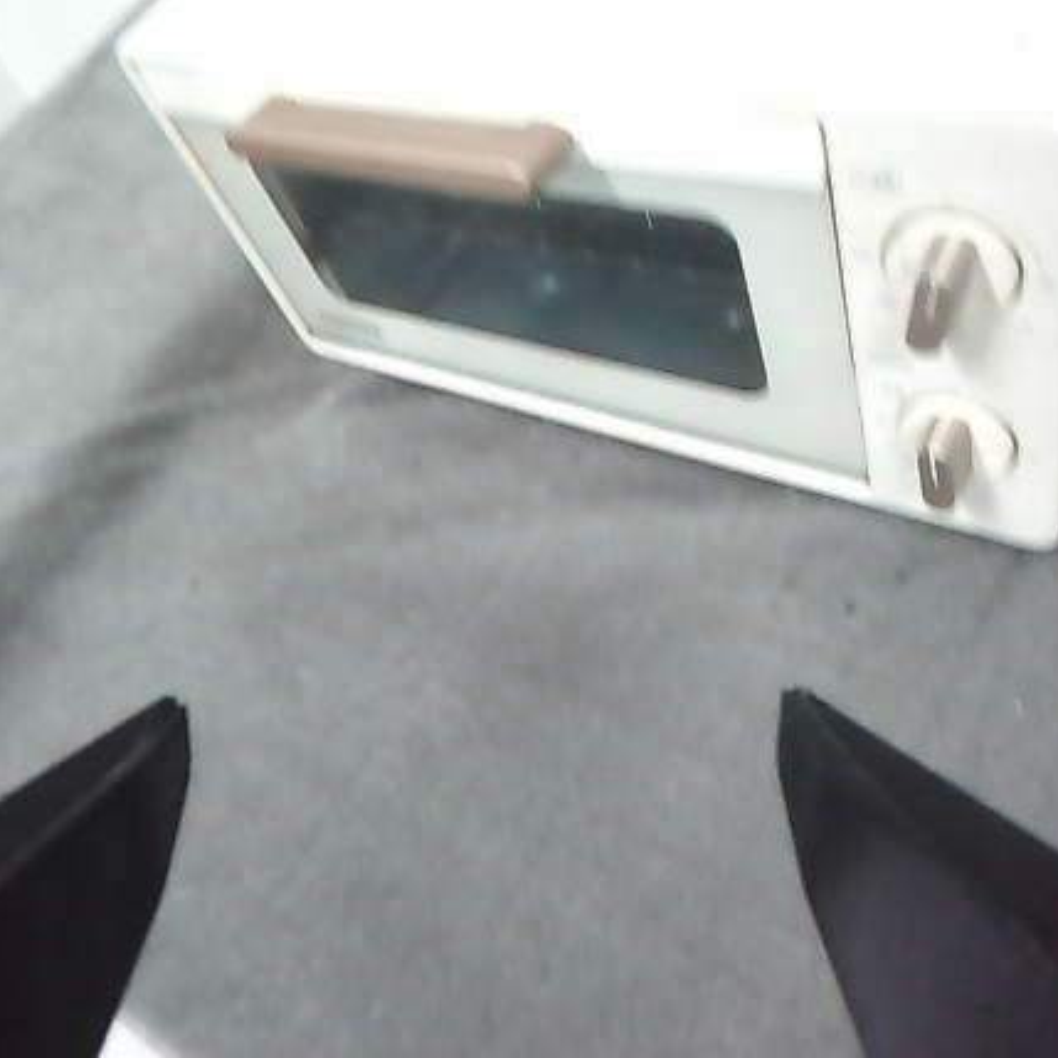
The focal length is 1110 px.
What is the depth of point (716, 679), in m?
0.422
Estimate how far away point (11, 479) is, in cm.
63.4
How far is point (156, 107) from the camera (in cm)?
46.7
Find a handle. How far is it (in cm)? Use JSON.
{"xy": [487, 159], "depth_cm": 34.6}
